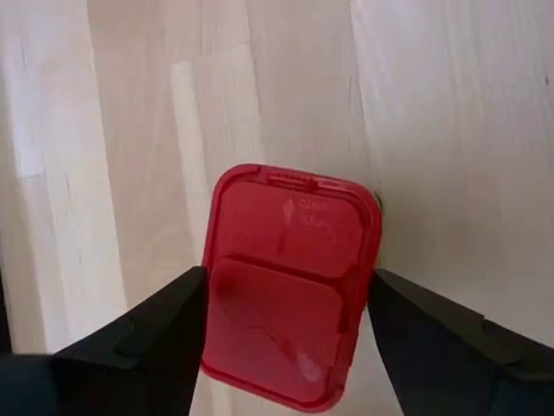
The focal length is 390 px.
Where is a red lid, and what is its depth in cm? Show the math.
Position in the image: (296, 227)
Edge pixels: (261, 395), (305, 173)
Size in pixels = sqrt((305 - 261)**2 + (395 - 173)**2) = 226 px
Physical size ~ 6.5 cm
Depth = focal length * physical size / size in pixels = 390 * 6.5 / 226 = 11.2 cm
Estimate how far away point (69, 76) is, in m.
0.234
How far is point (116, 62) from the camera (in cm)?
22.2
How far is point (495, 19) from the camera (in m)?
0.156
